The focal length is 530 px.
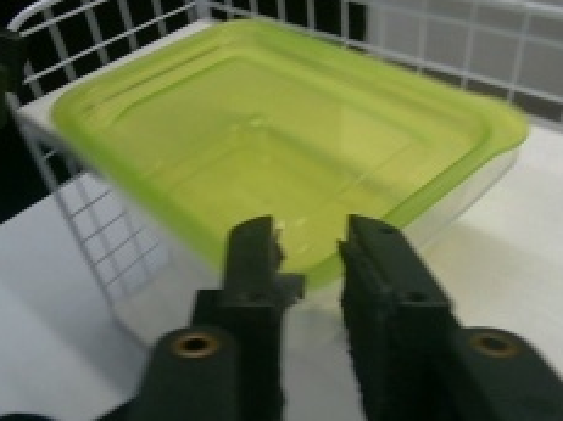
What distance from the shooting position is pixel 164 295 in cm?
43.9

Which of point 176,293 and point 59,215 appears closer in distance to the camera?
point 176,293

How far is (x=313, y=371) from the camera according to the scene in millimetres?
375

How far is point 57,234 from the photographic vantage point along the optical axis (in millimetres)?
532

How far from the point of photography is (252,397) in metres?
0.078

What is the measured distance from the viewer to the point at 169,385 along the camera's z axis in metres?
0.062

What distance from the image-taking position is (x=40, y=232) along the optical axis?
0.539 m

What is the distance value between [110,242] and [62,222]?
2.89 inches

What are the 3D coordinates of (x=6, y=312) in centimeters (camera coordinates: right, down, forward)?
(-24.6, 9.1, 46.1)

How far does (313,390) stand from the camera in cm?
36.4

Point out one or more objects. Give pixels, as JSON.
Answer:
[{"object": "container", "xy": [286, 122]}]

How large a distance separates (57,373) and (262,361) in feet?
1.277

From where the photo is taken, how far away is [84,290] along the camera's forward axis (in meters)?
0.472

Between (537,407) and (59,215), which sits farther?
(59,215)

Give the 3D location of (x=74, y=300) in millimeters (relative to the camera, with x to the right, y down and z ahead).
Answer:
(-185, 81, 465)

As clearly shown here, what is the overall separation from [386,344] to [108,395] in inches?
14.45

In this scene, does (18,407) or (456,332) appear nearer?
(456,332)
